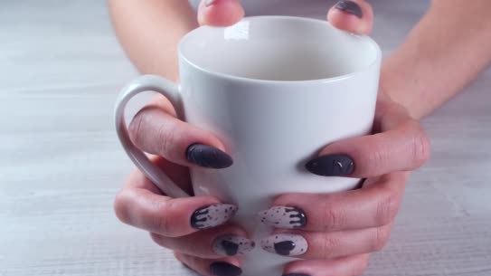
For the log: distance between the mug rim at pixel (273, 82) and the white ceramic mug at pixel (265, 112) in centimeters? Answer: 1.4
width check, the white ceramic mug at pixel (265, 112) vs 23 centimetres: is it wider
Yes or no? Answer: no
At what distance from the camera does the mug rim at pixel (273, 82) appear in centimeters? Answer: 36.7
